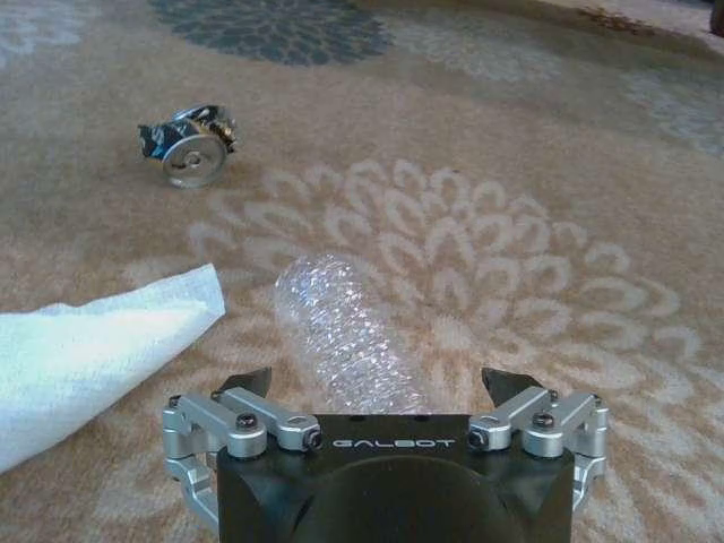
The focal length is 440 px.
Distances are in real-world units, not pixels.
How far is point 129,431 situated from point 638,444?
307mm

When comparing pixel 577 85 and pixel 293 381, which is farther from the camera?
pixel 577 85

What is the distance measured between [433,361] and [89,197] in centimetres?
28.9

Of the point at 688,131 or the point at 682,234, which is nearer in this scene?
the point at 682,234

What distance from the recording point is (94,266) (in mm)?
299

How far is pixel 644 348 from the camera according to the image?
345mm

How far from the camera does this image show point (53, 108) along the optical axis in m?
0.415

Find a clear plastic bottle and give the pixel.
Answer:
(341,333)

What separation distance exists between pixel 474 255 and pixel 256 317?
0.196 meters

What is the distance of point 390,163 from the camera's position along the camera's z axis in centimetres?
45.7

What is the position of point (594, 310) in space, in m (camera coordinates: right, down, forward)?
(0.196, 0.027, 0.366)

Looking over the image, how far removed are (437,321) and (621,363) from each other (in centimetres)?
14.3

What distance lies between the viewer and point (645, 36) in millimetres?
1012

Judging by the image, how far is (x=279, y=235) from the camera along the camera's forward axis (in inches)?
13.94

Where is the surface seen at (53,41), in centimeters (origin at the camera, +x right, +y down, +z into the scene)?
(-35.1, -27.4, 50.7)

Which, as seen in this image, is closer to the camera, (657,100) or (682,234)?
(682,234)

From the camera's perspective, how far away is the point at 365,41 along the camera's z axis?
687mm

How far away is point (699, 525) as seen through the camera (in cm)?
25.8
